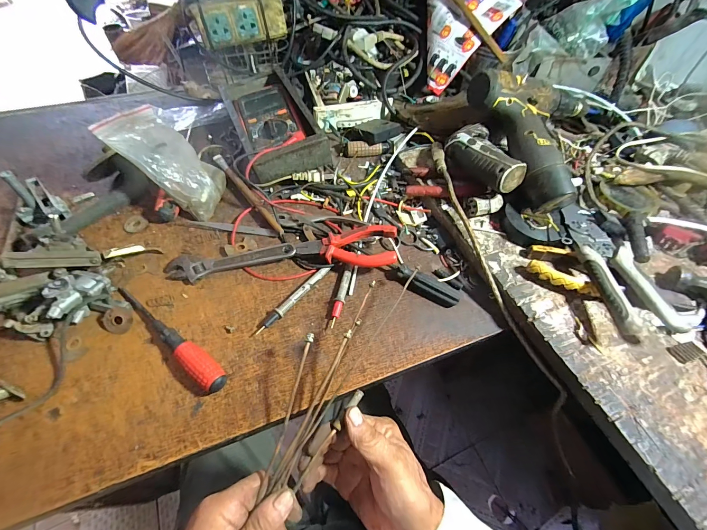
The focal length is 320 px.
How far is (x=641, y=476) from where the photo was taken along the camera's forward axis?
0.268m

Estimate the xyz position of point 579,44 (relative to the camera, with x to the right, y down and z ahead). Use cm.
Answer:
(37.1, -36.2, 51.7)

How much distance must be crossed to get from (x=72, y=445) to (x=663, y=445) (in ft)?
1.643

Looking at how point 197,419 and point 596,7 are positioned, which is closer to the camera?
point 197,419

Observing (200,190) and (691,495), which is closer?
(691,495)

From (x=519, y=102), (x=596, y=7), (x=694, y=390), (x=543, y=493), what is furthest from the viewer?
(x=543, y=493)

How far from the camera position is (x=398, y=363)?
0.327m

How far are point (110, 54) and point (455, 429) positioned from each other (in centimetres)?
291.1

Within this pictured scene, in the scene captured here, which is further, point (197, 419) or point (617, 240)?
point (617, 240)

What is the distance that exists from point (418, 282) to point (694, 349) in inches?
10.43

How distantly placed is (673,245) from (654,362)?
174mm

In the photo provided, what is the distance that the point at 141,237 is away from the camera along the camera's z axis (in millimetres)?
395

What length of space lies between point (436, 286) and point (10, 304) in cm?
43.7

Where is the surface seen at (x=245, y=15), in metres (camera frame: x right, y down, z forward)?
(-0.163, -0.378, 0.477)

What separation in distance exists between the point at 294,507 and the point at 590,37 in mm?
757

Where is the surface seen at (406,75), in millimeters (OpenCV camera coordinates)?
(93, -331, 551)

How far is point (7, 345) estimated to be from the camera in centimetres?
31.2

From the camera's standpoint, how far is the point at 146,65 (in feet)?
5.327

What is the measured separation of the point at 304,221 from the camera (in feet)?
1.322

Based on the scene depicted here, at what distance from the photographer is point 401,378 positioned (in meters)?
1.091

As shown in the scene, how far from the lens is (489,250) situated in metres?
0.376

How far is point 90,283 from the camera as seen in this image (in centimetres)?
32.1

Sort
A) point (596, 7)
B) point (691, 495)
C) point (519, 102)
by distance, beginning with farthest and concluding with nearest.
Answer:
point (596, 7), point (519, 102), point (691, 495)
